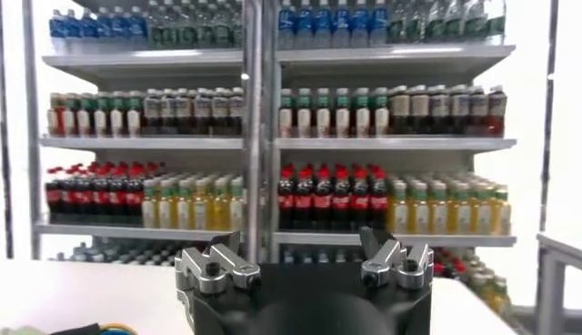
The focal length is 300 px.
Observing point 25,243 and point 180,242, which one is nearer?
point 180,242

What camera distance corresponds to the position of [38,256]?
192.8cm

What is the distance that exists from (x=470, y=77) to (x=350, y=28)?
0.624 metres

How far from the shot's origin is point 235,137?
117.3 centimetres

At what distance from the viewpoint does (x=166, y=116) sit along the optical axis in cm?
121.5

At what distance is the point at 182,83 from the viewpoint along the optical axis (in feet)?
4.670

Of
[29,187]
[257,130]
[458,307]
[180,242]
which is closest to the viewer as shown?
[458,307]

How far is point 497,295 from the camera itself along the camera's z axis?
1060 mm

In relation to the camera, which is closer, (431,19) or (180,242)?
(431,19)

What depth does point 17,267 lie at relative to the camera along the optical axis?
634 millimetres

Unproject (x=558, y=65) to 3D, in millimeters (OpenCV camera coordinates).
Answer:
(1262, -501, 1430)

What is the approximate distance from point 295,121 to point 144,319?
0.866 metres

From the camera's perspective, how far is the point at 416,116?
111.4 centimetres

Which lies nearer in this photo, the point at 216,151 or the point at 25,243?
the point at 216,151

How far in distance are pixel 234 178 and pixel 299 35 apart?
24.11 inches

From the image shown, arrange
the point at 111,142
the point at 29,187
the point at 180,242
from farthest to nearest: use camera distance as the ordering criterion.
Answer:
the point at 29,187, the point at 180,242, the point at 111,142

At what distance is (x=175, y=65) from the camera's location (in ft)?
4.072

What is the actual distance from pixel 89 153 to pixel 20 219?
808mm

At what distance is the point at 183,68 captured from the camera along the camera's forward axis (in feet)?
4.158

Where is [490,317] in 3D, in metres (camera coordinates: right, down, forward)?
(0.307, 0.228, 0.468)

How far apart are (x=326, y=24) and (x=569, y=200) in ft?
4.812

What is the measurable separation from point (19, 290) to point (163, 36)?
103.0cm

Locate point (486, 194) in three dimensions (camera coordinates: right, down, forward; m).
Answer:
(0.688, 0.083, 1.075)
